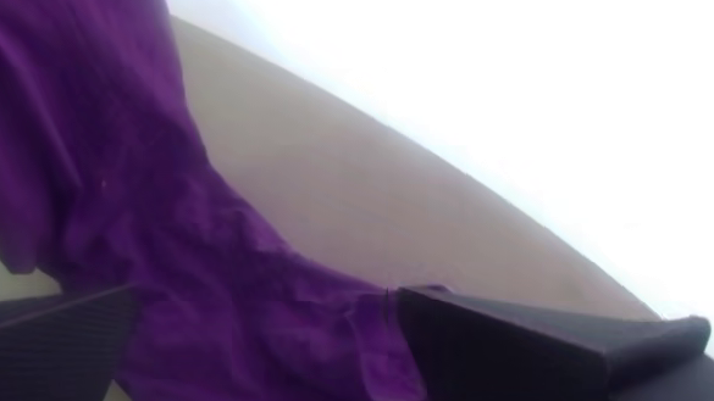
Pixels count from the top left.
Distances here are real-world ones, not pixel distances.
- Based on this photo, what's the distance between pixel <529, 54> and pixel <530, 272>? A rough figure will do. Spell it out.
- Twenty-nine centimetres.
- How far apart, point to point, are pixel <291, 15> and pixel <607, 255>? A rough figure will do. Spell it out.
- Sixty-seven centimetres.
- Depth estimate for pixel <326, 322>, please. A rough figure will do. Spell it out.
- Twenty-four centimetres.
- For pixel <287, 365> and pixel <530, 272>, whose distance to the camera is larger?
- Pixel <530, 272>.
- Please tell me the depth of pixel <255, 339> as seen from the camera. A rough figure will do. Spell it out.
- Twenty-four centimetres.
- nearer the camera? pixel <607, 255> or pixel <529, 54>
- Pixel <529, 54>.
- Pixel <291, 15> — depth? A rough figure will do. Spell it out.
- Sixty-eight centimetres.
